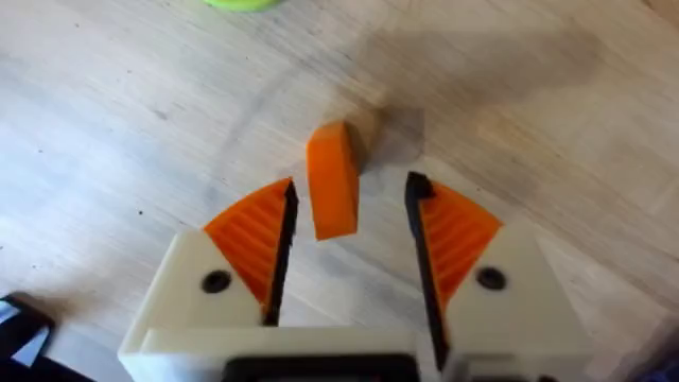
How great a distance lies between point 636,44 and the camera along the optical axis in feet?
0.845

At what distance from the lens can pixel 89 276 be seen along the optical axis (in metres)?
0.306

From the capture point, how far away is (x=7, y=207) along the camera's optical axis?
293mm

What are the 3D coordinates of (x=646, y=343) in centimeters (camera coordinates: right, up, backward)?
(24.2, -12.6, -31.0)

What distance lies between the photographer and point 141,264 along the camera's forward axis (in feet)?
0.995

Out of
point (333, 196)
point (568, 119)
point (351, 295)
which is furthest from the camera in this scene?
point (351, 295)

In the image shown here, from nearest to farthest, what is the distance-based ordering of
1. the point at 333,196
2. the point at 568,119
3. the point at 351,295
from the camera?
the point at 333,196, the point at 568,119, the point at 351,295

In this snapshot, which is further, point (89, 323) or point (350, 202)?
point (89, 323)

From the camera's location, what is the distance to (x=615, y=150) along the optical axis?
27.4 cm

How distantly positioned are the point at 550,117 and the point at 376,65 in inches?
4.98

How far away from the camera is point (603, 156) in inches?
10.85

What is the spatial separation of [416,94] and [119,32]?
0.206 metres

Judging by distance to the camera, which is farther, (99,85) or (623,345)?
(623,345)

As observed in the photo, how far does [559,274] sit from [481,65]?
0.170m

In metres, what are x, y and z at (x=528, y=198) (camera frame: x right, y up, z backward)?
(0.135, -0.010, -0.284)

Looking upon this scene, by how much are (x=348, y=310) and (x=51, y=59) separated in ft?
0.918

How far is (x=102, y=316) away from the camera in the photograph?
31.5 cm

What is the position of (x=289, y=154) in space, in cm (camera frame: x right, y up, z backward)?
(-3.9, 2.2, -27.9)

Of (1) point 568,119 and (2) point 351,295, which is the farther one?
(2) point 351,295

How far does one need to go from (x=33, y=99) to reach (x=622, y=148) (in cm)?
41.7

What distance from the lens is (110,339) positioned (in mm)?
320

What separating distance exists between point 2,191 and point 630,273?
47.8 cm

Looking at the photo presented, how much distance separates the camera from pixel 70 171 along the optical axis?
286mm
